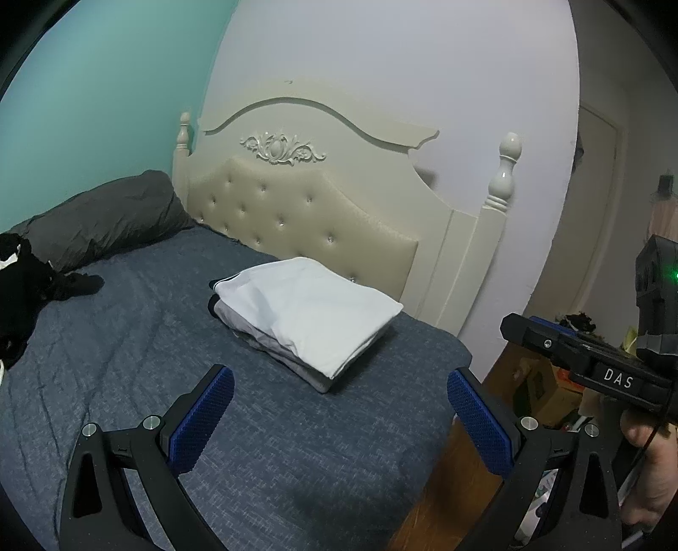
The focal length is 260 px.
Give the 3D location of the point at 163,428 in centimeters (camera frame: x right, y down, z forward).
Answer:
(-5.8, 4.7, 6.1)

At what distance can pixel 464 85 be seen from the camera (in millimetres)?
518

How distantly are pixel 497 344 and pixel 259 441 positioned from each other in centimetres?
74.3

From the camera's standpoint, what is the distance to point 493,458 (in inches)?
2.49

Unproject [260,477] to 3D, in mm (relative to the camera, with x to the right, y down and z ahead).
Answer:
(-113, 277, 287)

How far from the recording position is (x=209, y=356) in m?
0.490

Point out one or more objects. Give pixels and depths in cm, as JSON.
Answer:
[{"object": "bed", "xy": [127, 339], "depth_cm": 44.9}]

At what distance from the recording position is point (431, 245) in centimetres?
65.6

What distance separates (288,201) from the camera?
805 millimetres

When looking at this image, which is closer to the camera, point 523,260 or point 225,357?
point 225,357

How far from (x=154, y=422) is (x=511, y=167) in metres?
0.725

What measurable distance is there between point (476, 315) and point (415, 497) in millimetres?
581

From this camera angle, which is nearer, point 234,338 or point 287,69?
point 234,338

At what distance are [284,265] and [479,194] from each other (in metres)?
0.571

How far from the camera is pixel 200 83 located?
36.86 inches

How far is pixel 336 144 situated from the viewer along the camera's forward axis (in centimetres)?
67.7

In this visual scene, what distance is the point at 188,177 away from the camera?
1053 mm

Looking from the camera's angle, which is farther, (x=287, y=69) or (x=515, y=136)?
(x=287, y=69)
